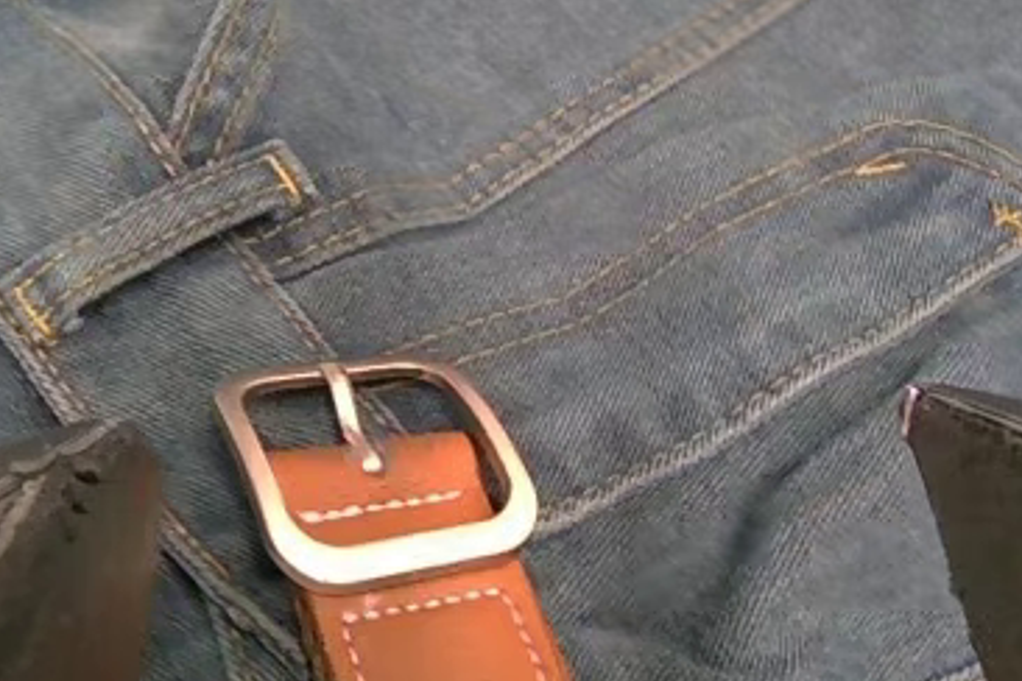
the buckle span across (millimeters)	40
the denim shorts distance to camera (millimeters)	229
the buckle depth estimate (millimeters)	153
